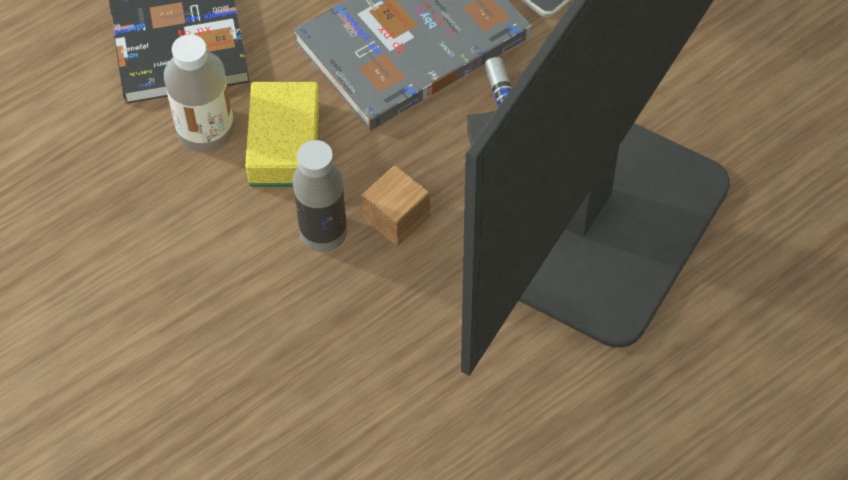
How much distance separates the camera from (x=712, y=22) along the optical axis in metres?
1.703

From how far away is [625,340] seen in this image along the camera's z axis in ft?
4.961

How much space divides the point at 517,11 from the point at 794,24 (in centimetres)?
27.4

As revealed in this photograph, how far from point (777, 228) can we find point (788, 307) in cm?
8.2

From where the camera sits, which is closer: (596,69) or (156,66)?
(596,69)

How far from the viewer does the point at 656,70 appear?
146.6 cm

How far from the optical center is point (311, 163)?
147.0cm

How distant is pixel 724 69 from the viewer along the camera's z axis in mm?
1673

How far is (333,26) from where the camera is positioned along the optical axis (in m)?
1.680

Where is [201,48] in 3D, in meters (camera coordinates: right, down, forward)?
(-0.198, -0.170, 1.536)

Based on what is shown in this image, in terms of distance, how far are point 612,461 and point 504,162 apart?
0.403m

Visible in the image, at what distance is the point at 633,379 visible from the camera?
1504mm

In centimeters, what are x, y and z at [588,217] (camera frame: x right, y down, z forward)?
(14.7, -2.0, 154.4)

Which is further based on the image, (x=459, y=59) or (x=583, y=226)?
(x=459, y=59)

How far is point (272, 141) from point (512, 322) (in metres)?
0.280

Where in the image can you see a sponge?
(279,130)

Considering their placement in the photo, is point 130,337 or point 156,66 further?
point 156,66

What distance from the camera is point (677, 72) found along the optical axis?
1.672 meters
